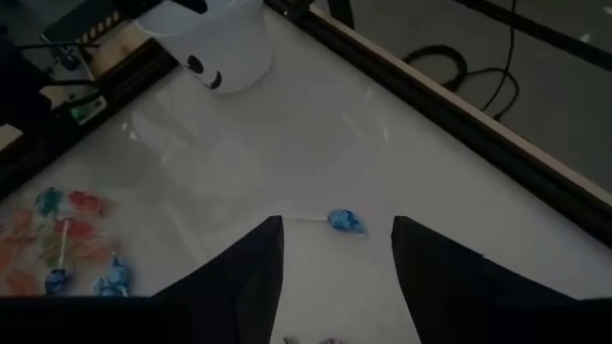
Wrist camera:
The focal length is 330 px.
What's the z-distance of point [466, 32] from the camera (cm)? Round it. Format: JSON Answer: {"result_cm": 143}
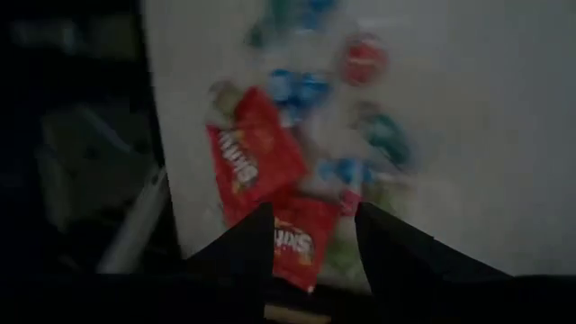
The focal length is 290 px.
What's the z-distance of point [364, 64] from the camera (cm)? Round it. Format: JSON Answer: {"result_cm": 20}
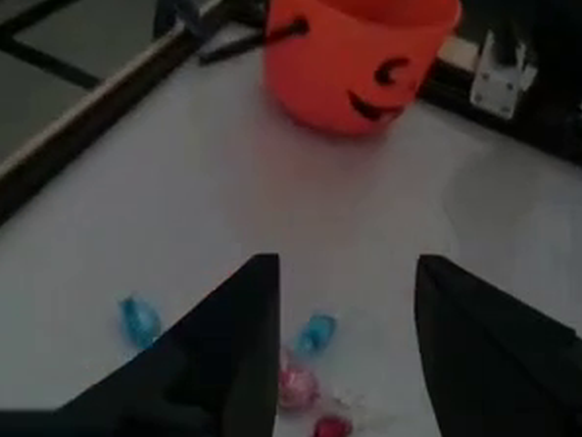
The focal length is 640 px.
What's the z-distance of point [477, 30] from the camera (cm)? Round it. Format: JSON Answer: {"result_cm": 262}
